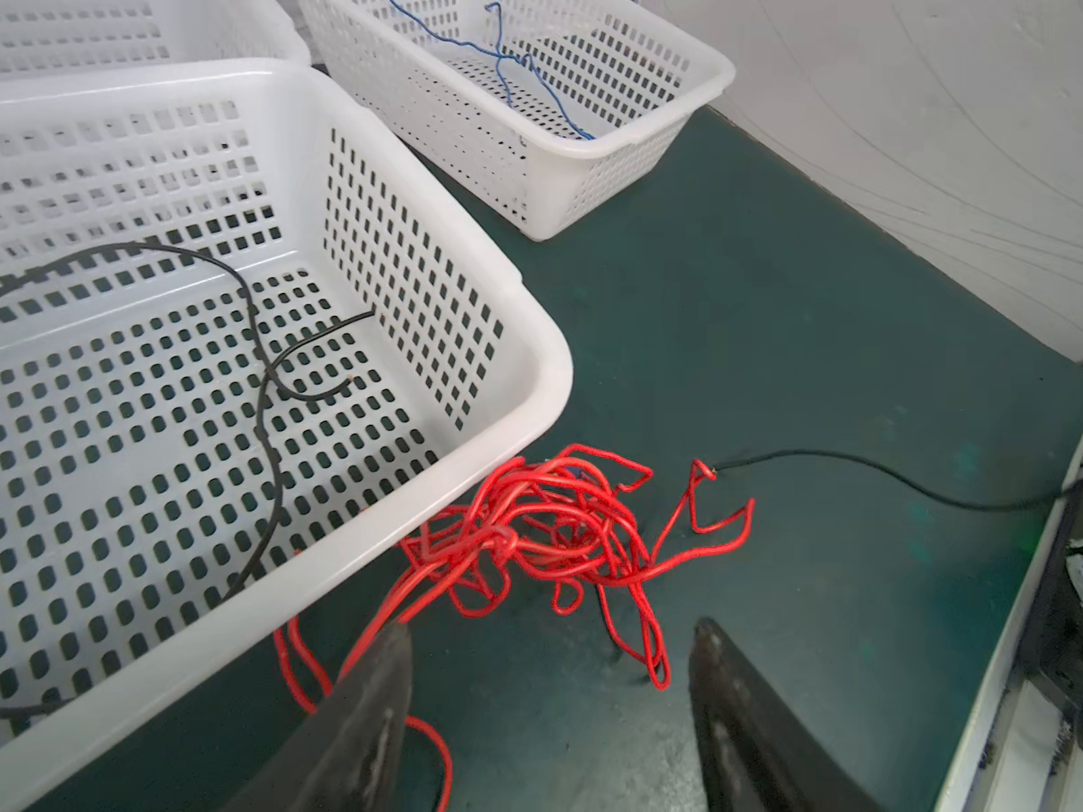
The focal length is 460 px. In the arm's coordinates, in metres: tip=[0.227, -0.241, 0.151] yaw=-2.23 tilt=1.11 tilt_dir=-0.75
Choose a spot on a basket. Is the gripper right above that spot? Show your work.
Basket: pixel (89, 483)
Going straight down, the gripper lands at: (483, 707)
Error right in the picture ≈ -0.197 m
Error up in the picture ≈ 0.083 m
Picture right, in the arm's axes = (cos(yaw), sin(yaw)) = (cos(-2.23), sin(-2.23)) = (-0.612, -0.790)
Picture up, in the arm's axes = (-sin(yaw), cos(yaw)) = (0.790, -0.612)
Move = error right * picture right + error up * picture up = -0.197 * (-0.612, -0.790) + 0.083 * (0.790, -0.612) = (0.186, 0.105) m
Goal = tip + move = (0.227, -0.241) + (0.186, 0.105) = (0.413, -0.136) m
Length of the move = sqrt(0.186^2 + 0.105^2) = 0.214 m
Lined up (within 0.02 m)? 0.214 >= 0.02, so no
